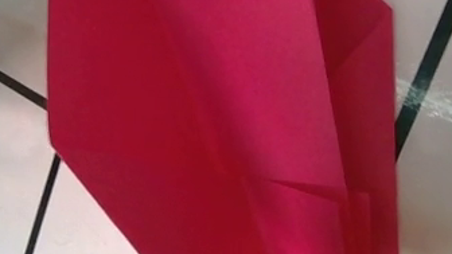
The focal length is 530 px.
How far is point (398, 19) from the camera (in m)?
0.125
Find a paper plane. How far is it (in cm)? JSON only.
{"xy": [209, 75], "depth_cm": 13.9}
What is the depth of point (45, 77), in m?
0.187
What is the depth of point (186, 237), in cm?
12.5
